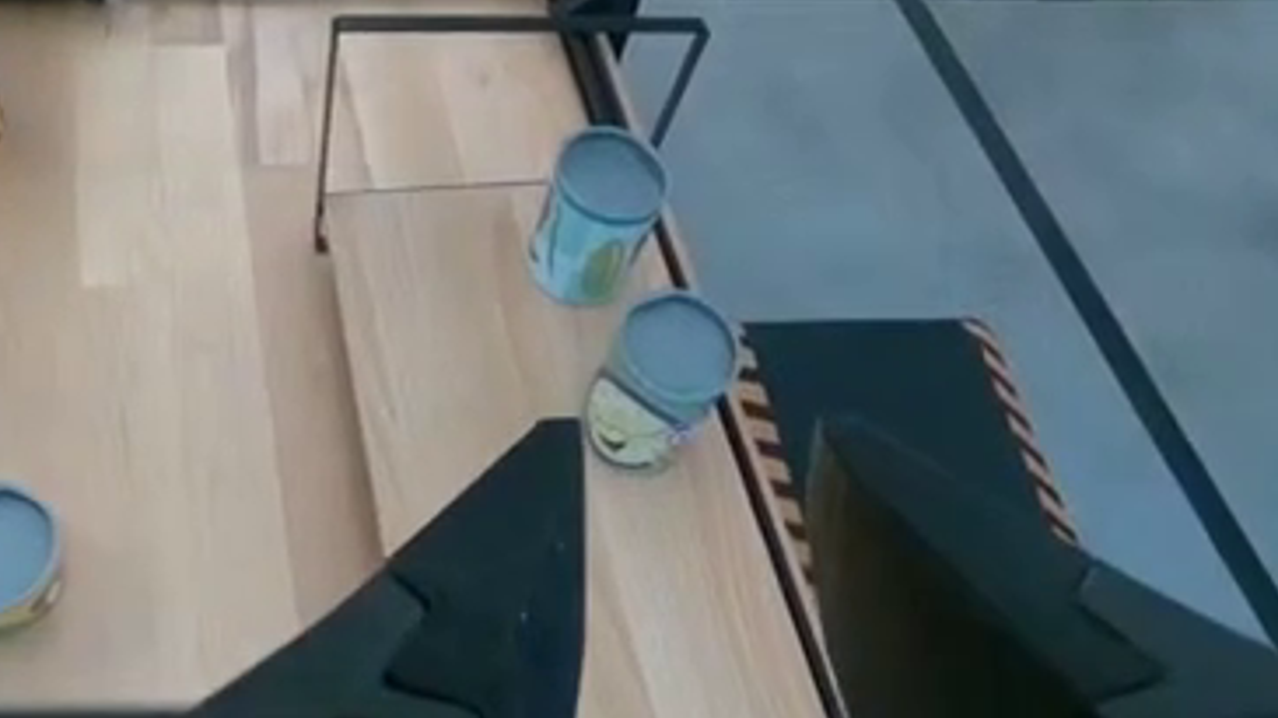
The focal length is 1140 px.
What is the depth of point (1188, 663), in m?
0.062
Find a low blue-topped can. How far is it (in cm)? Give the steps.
Location: (610, 183)
Opposite edges: (570, 304), (626, 135)
Size in the image = √((626 - 570)² + (304 - 135)²) = 178 px
True size ≈ 10.2 cm
Distance = focal length · true size / size in the image = 1140 · 10.2 / 178 = 65.3 cm
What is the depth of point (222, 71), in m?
0.755
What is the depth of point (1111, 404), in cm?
195.2
